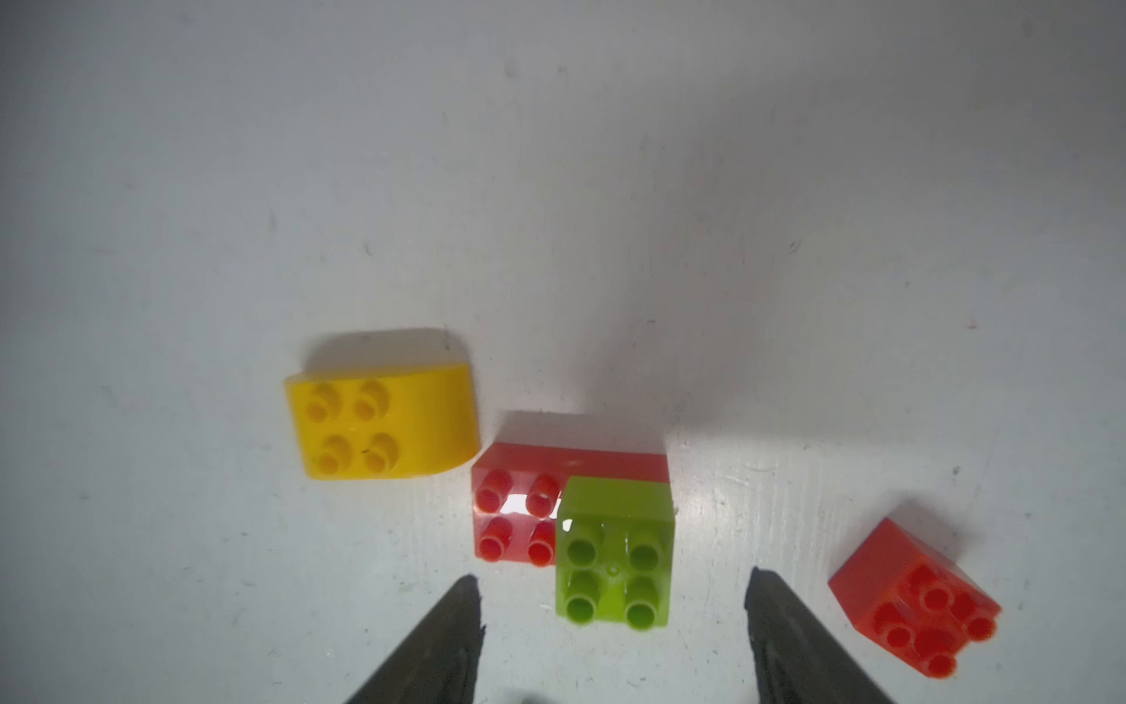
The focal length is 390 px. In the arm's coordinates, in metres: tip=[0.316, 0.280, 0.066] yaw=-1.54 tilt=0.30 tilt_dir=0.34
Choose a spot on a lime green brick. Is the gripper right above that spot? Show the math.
Lime green brick: at (614, 552)
Going straight down, the gripper lands at: (604, 554)
Error right in the picture ≈ 0.003 m
Error up in the picture ≈ 0.000 m
Picture right, in the arm's axes = (cos(yaw), sin(yaw)) = (cos(-1.54), sin(-1.54)) = (0.031, -1.000)
Picture up, in the arm's axes = (-sin(yaw), cos(yaw)) = (1.000, 0.031)
Move = error right * picture right + error up * picture up = 0.003 * (0.031, -1.000) + 0.000 * (1.000, 0.031) = (0.000, -0.003) m
New position = tip + move = (0.316, 0.280) + (0.000, -0.003) = (0.316, 0.277) m
Length of the move = sqrt(0.000^2 + (-0.003)^2) = 0.003 m
Lined up (within 0.02 m)? 0.003 < 0.02, so yes
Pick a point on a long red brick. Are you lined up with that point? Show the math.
Long red brick: at (518, 511)
Going straight down, the gripper lands at: (604, 554)
Error right in the picture ≈ -0.028 m
Error up in the picture ≈ 0.000 m
Picture right, in the arm's axes = (cos(yaw), sin(yaw)) = (cos(-1.54), sin(-1.54)) = (0.031, -1.000)
Picture up, in the arm's axes = (-sin(yaw), cos(yaw)) = (1.000, 0.031)
Move = error right * picture right + error up * picture up = -0.028 * (0.031, -1.000) + 0.000 * (1.000, 0.031) = (-0.001, 0.028) m
New position = tip + move = (0.316, 0.280) + (-0.001, 0.028) = (0.315, 0.308) m
Length of the move = sqrt((-0.001)^2 + 0.028^2) = 0.028 m
Lined up (within 0.02 m)? 0.028 >= 0.02, so no
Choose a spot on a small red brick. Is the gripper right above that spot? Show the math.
Small red brick: at (913, 610)
Going straight down, the gripper lands at: (604, 554)
Error right in the picture ≈ 0.098 m
Error up in the picture ≈ -0.027 m
Picture right, in the arm's axes = (cos(yaw), sin(yaw)) = (cos(-1.54), sin(-1.54)) = (0.031, -1.000)
Picture up, in the arm's axes = (-sin(yaw), cos(yaw)) = (1.000, 0.031)
Move = error right * picture right + error up * picture up = 0.098 * (0.031, -1.000) + (-0.027) * (1.000, 0.031) = (-0.024, -0.099) m
New position = tip + move = (0.316, 0.280) + (-0.024, -0.099) = (0.292, 0.181) m
Length of the move = sqrt((-0.024)^2 + (-0.099)^2) = 0.102 m
Lined up (within 0.02 m)? 0.102 >= 0.02, so no
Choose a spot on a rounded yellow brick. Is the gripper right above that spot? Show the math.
Rounded yellow brick: at (380, 421)
Going straight down, the gripper lands at: (604, 554)
Error right in the picture ≈ -0.072 m
Error up in the picture ≈ 0.027 m
Picture right, in the arm's axes = (cos(yaw), sin(yaw)) = (cos(-1.54), sin(-1.54)) = (0.031, -1.000)
Picture up, in the arm's axes = (-sin(yaw), cos(yaw)) = (1.000, 0.031)
Move = error right * picture right + error up * picture up = -0.072 * (0.031, -1.000) + 0.027 * (1.000, 0.031) = (0.025, 0.073) m
New position = tip + move = (0.316, 0.280) + (0.025, 0.073) = (0.341, 0.353) m
Length of the move = sqrt(0.025^2 + 0.073^2) = 0.077 m
Lined up (within 0.02 m)? 0.077 >= 0.02, so no
